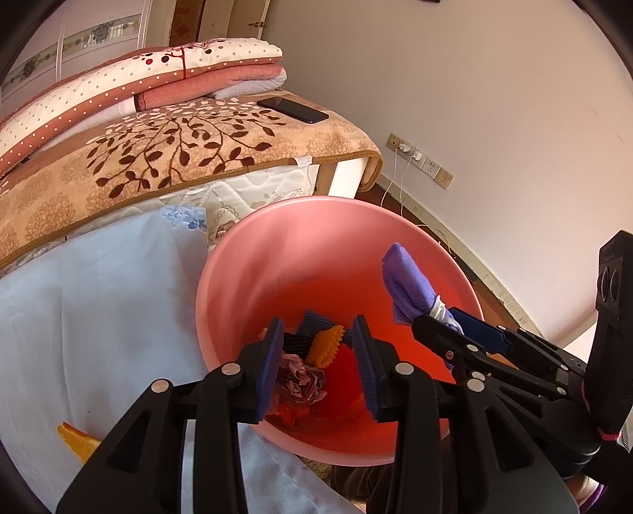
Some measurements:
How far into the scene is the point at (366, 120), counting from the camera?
126.8 cm
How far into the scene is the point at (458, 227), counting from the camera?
108.8 cm
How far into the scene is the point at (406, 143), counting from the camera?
113.2 cm
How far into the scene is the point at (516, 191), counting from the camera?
78.8 cm
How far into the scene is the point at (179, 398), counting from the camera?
6.3 cm
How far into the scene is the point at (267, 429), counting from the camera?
9.4 cm
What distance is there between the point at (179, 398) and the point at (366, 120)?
153.6 cm
